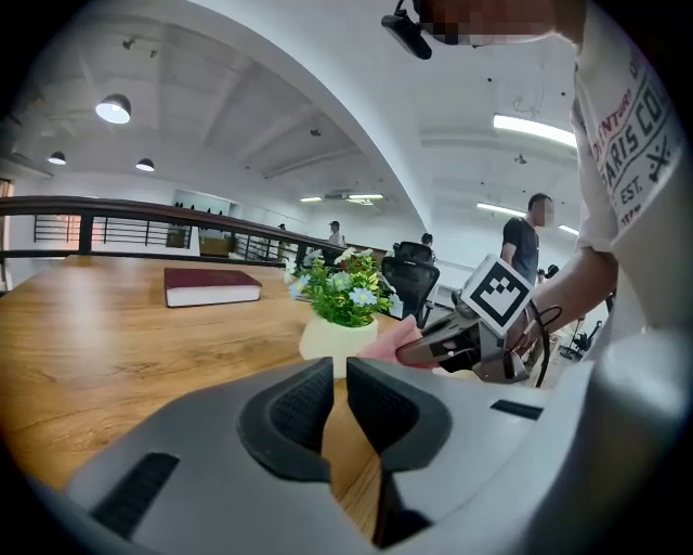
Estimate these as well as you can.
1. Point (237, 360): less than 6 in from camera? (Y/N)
N
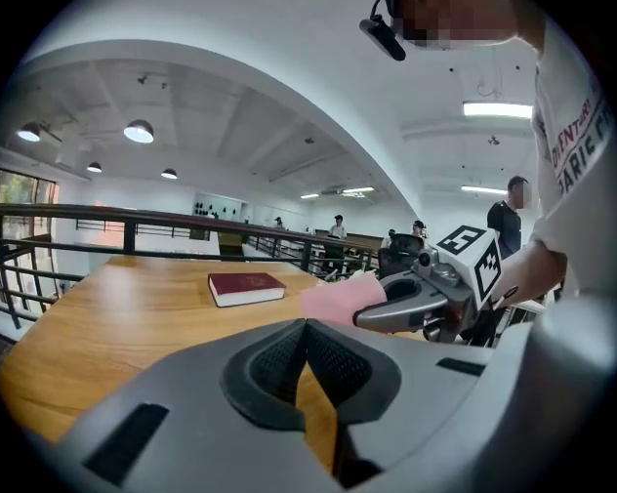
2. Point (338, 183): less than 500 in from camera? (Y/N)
Y
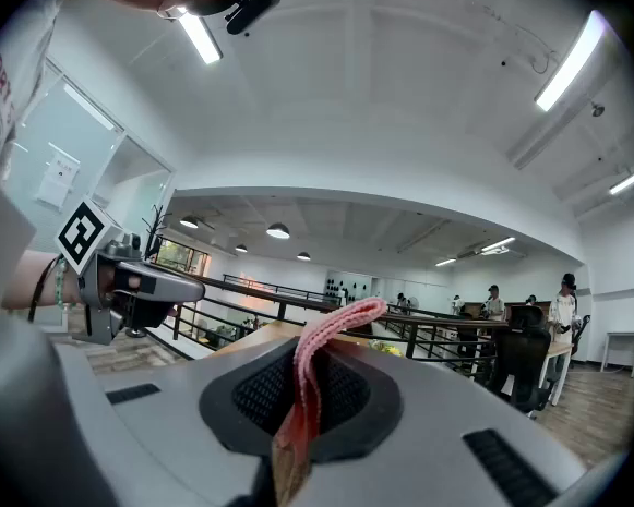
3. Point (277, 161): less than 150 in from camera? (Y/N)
Y
